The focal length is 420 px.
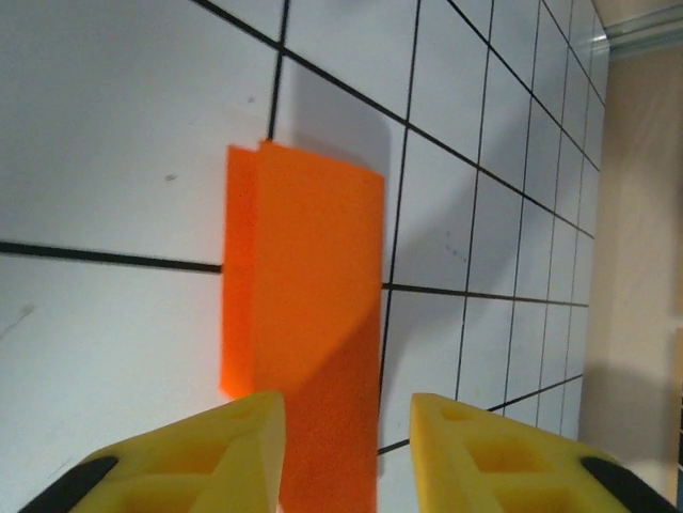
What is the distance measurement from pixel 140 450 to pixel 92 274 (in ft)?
0.289

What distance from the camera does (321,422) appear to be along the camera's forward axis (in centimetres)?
20.4

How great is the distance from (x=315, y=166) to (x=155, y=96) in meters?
0.072

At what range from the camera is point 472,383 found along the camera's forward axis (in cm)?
34.3

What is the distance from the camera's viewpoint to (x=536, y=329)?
451 mm

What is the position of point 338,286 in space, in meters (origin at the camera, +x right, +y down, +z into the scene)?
(0.000, 0.014, 0.210)

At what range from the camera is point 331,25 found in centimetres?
20.8

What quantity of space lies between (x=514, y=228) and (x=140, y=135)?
1.120ft

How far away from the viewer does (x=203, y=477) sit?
0.060 m

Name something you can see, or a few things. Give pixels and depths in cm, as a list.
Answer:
- paper (310,289): 19.6 cm

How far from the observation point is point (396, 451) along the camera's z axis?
10.56 inches

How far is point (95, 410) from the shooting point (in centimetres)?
13.8

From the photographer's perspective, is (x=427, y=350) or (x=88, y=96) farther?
(x=427, y=350)

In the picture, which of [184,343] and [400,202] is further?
[400,202]

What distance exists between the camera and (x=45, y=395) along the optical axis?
12.8 cm

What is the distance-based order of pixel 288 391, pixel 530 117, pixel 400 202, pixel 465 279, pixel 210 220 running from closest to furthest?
1. pixel 210 220
2. pixel 288 391
3. pixel 400 202
4. pixel 465 279
5. pixel 530 117

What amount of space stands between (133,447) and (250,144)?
5.30 inches

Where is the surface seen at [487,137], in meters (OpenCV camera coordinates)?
(0.120, -0.098, 0.341)
